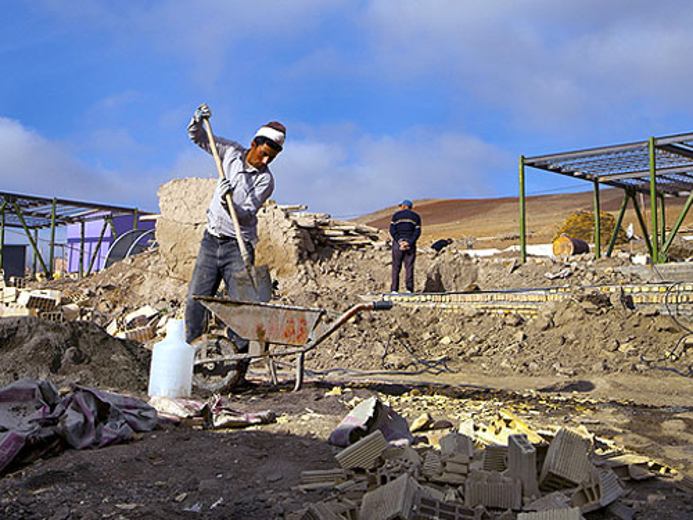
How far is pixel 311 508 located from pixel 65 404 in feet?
5.25

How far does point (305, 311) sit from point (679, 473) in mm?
2504

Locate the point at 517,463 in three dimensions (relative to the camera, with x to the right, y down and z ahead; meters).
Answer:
(0.63, 0.75, 2.32)

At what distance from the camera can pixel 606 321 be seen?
733cm

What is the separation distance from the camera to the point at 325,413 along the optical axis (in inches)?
148

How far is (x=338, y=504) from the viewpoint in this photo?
2122mm

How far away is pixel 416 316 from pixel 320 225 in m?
3.83

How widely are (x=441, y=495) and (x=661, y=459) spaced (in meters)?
1.39

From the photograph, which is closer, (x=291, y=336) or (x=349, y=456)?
(x=349, y=456)

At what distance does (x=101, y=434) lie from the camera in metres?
2.91

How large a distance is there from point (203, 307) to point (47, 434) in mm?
2039

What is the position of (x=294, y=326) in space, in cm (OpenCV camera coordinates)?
(-36, 46, 443)

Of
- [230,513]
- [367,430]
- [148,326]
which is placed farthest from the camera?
[148,326]

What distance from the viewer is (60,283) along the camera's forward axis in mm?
15436

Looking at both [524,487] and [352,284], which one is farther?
[352,284]

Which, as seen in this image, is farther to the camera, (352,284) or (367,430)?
(352,284)

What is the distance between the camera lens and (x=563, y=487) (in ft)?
7.70

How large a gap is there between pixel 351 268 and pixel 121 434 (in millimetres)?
9160

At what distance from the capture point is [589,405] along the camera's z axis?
4.38 metres

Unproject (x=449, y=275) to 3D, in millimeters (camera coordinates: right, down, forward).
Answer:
(1914, 283, 11742)

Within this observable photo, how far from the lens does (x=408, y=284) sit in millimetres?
10184

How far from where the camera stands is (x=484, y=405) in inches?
164

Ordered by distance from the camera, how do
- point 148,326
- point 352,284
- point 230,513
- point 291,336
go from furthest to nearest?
point 352,284, point 148,326, point 291,336, point 230,513
